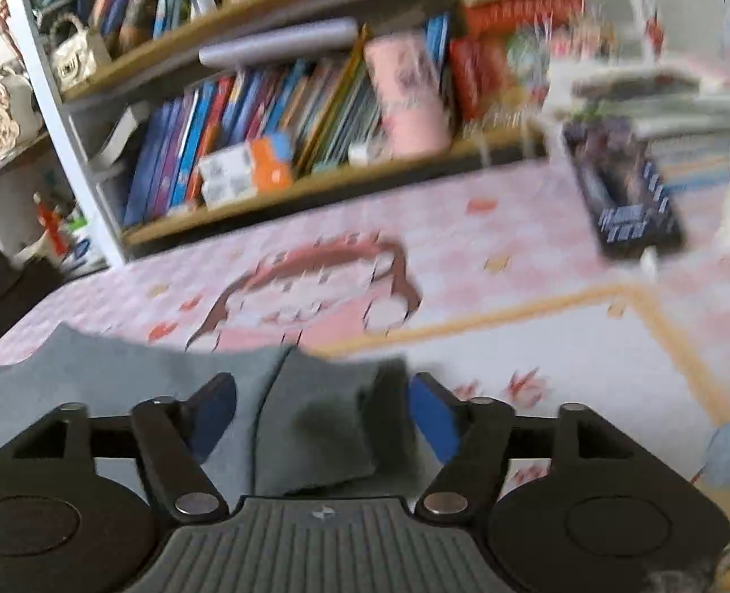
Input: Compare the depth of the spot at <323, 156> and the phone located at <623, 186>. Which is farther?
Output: It would be the spot at <323, 156>.
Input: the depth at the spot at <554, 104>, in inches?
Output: Looks like 16.0in.
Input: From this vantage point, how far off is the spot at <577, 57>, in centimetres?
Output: 47.0cm from the camera.
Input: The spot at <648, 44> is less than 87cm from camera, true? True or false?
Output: True.
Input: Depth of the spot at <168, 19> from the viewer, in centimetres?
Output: It's roughly 51.2cm from the lens.
